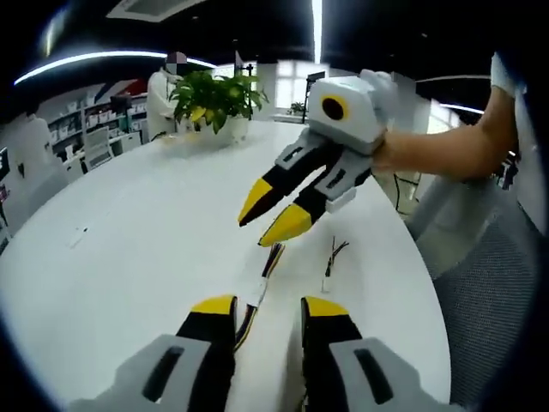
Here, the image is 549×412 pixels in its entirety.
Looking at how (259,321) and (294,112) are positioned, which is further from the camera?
(294,112)

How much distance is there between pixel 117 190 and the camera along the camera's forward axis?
0.348m

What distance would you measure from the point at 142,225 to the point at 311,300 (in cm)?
28.1

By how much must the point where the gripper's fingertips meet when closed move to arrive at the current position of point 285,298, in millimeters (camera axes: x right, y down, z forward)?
(16, 34, 43)

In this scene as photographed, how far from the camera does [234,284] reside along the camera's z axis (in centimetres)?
17.8

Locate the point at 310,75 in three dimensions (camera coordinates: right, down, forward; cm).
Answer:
(66.8, -241.3, 242.4)

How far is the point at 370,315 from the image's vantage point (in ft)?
0.475

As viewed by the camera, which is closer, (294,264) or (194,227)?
(294,264)

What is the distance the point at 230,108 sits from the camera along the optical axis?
0.565 meters

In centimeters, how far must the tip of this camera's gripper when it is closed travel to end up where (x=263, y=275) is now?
6.1

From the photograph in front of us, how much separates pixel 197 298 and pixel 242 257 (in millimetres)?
73

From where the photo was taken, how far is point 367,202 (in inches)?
13.45

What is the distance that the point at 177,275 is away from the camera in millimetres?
178

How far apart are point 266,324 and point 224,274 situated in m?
0.074

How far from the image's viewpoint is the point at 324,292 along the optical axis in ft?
0.570

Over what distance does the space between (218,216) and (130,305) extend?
187 millimetres

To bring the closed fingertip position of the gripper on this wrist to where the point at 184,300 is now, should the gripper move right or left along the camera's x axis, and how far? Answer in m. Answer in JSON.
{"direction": "left", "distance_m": 0.086}

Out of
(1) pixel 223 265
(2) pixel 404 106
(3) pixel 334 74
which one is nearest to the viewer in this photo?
(1) pixel 223 265

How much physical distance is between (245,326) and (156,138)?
145.9 cm

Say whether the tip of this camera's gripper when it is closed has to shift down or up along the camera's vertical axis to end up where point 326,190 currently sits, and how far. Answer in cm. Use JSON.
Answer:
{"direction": "up", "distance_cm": 7.1}

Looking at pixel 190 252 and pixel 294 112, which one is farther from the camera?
pixel 294 112

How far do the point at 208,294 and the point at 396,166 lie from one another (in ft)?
0.882

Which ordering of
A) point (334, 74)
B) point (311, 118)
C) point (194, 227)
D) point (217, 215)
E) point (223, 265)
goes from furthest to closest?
point (334, 74) → point (217, 215) → point (194, 227) → point (223, 265) → point (311, 118)

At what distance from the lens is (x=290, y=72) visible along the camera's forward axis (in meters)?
4.405

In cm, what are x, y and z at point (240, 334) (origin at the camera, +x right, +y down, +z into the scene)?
(-2.7, 10.4, 12.9)

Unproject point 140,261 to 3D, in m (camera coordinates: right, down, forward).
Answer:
(-0.172, 0.062, 0.185)

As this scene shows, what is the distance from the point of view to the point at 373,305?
15.4 cm
